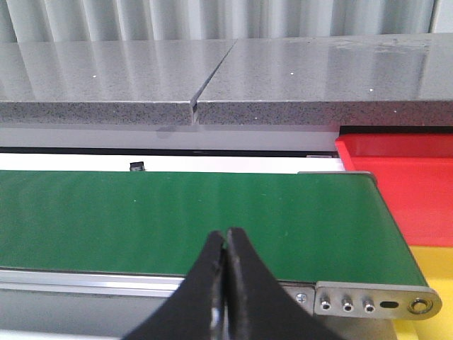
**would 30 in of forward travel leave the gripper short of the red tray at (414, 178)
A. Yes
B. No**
B

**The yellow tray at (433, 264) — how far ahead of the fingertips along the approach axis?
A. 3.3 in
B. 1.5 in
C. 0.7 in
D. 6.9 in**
D

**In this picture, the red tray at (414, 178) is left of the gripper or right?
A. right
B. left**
A

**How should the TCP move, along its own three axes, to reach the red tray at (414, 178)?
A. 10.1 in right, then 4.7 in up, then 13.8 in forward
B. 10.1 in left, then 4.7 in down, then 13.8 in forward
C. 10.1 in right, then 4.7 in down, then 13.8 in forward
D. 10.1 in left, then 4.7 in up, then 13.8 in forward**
C

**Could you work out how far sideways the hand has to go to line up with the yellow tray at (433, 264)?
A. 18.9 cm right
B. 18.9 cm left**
A

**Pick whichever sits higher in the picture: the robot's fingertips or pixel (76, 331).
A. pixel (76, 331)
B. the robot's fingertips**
B

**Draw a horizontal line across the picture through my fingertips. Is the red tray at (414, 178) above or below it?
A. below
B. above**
B

